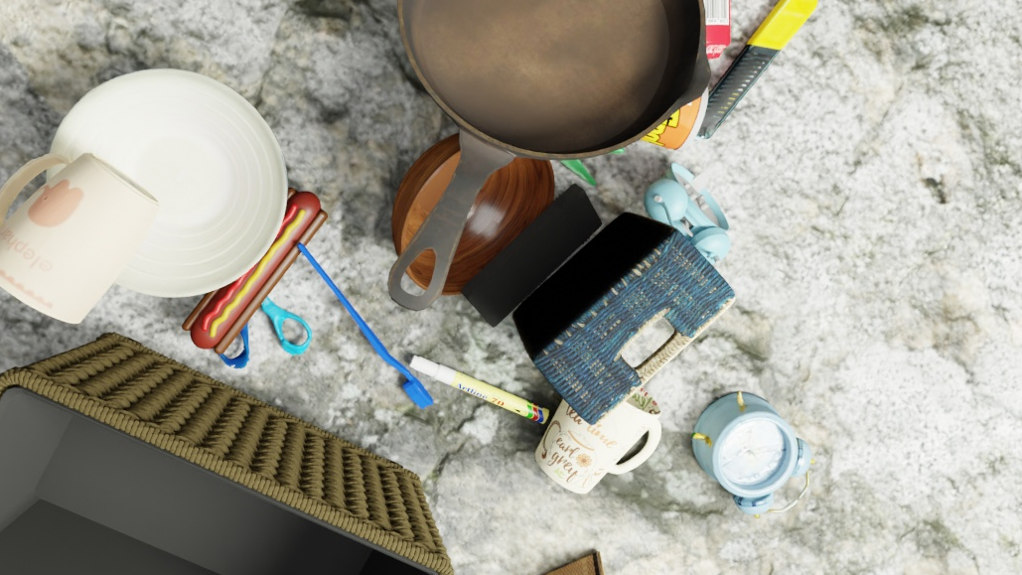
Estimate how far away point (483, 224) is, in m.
0.711
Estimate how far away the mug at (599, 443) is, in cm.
81.6
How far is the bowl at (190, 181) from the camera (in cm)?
72.5
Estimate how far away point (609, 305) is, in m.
0.691
